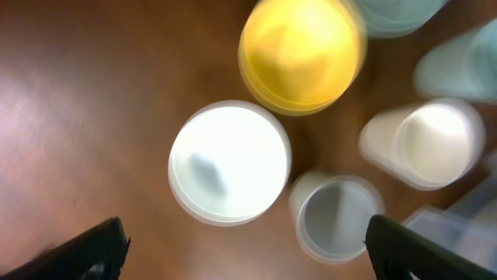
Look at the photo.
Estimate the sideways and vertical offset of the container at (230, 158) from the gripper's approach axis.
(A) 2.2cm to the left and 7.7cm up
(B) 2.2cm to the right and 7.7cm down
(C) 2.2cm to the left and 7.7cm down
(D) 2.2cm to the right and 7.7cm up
C
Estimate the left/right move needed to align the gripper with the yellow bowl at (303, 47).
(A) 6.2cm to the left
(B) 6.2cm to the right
B
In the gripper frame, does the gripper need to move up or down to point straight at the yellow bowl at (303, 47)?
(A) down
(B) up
B
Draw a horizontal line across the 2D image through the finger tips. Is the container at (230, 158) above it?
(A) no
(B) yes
B
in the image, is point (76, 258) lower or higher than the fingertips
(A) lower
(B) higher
A
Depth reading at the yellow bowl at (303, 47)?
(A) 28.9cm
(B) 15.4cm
A
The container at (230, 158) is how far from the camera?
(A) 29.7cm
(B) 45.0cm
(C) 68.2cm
A
